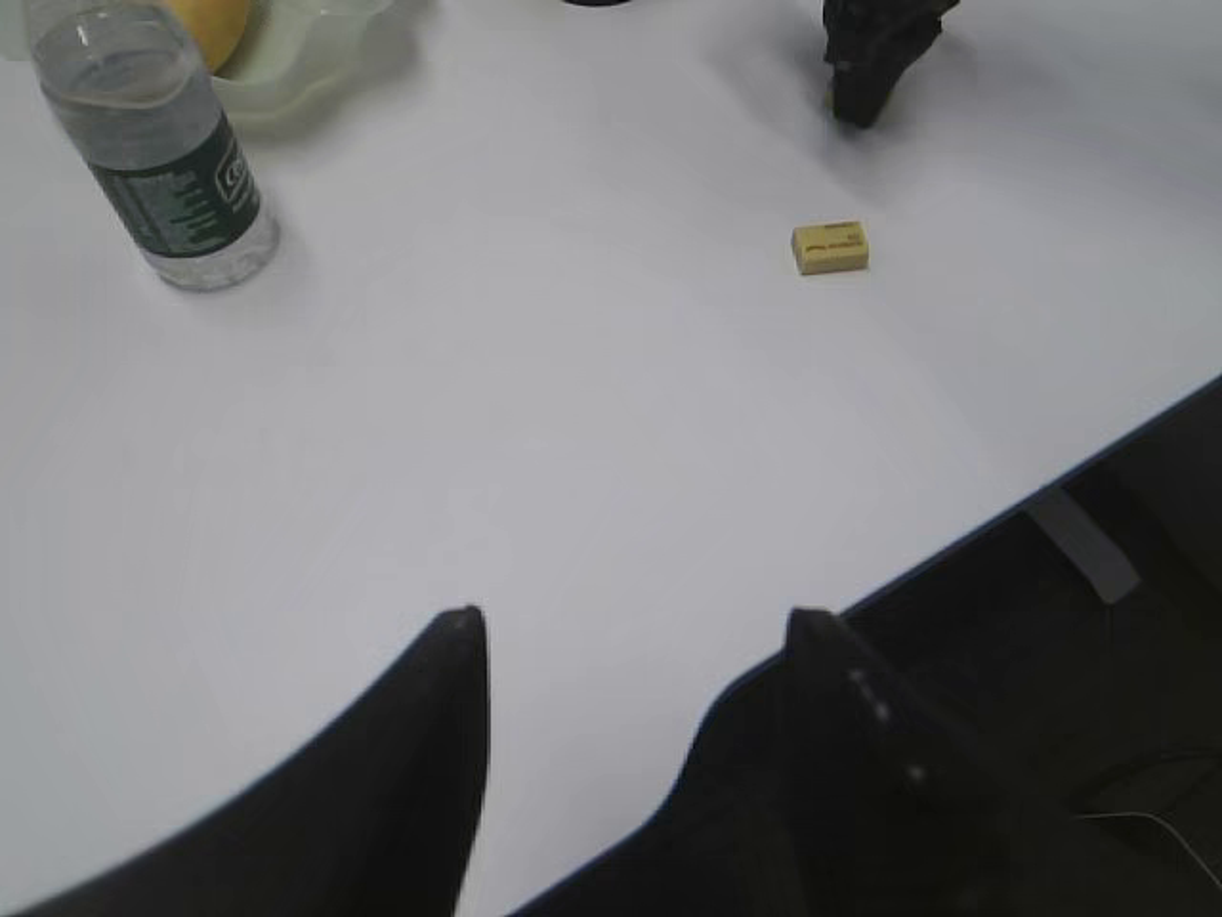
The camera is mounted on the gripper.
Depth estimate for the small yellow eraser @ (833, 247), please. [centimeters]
44.0 centimeters.
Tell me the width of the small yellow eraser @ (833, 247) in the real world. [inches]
0.9 inches.
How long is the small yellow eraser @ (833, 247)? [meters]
0.034 meters.
